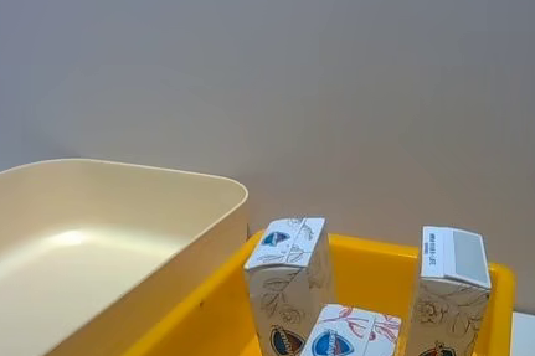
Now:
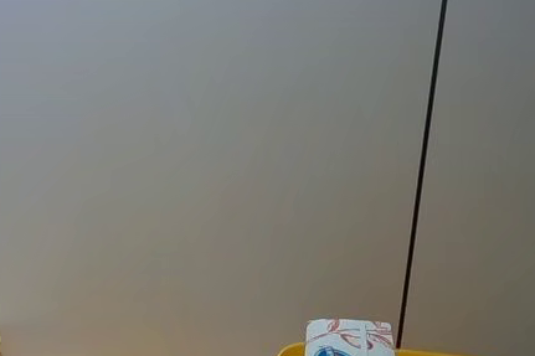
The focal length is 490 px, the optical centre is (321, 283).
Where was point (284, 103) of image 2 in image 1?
out of view
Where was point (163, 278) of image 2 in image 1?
[455, 112]
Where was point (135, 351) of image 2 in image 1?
[403, 212]
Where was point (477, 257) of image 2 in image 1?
out of view
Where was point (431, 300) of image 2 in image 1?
out of view
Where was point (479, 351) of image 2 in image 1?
out of view
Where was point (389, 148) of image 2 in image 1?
out of view
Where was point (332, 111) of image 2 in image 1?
out of view
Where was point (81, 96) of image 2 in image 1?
out of view
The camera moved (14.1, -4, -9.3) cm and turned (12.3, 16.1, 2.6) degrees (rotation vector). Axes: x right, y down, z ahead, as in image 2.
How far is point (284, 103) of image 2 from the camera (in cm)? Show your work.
Match in image 1: out of view, so can't triangulate
Estimated depth ≈ 41.1 cm
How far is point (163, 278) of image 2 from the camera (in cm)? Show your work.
Match in image 1: (455, 112)
Lens distortion: small
Corrected for the turn = (455, 112) rotated by (-12.3, -16.1, -2.6) degrees = (306, 225)
Disparity in x = 306 − 163 = 143 px
Pixels from centre = 306 − 321 = -15 px
Depth = (focal length × move right − pixels from centre × move ahead) / disparity = (490 × 14.1 − (-15) × (-9.3)) / 143 = (6909 − 139.5) / 143 = 6769.5 / 143 = 47.3 cm
